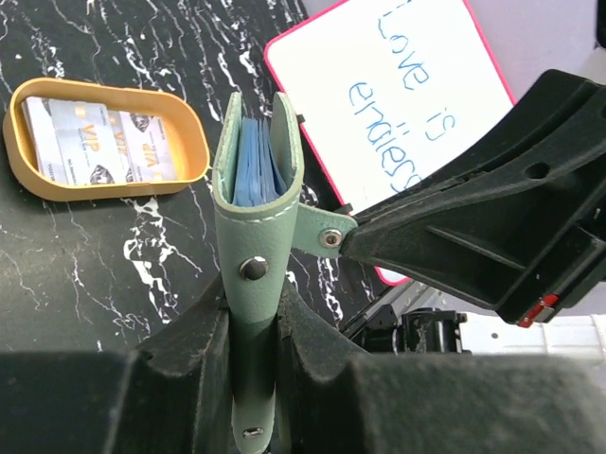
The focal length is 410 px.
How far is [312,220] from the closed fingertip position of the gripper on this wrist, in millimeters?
37

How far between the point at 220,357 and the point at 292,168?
0.044m

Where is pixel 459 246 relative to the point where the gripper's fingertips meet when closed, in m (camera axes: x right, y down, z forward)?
(0.087, -0.011, 0.040)

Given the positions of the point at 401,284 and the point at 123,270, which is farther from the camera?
the point at 401,284

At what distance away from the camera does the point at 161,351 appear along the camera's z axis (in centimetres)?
7.4

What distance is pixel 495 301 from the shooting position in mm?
195

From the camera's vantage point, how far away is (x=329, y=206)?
655mm

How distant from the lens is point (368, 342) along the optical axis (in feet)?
1.929

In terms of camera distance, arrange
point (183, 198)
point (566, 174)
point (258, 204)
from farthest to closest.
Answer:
point (183, 198)
point (566, 174)
point (258, 204)

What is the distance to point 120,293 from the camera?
366mm

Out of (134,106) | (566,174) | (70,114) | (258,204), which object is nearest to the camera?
(258,204)

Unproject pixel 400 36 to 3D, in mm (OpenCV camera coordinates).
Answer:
(141, -281, 621)

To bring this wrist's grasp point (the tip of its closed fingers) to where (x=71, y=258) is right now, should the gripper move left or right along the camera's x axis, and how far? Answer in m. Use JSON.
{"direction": "left", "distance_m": 0.187}

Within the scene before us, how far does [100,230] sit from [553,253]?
350mm

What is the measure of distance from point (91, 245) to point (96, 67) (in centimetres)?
19.6

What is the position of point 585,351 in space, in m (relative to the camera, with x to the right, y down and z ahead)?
(0.303, 0.135, 0.469)

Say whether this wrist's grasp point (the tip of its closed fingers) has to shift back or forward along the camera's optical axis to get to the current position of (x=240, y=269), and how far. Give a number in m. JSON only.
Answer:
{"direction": "back", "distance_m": 0.057}

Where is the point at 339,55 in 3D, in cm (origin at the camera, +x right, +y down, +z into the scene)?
(5.2, -25.4, 61.4)

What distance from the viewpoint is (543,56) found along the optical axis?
0.645m

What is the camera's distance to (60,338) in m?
0.317

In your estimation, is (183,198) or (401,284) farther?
(401,284)

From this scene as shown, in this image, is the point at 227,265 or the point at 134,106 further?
the point at 134,106

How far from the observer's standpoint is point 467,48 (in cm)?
63.1

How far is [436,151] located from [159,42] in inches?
16.63

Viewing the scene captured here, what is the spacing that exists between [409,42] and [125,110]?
0.429m

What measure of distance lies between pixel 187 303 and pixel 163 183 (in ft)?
0.418

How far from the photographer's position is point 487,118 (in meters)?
0.644
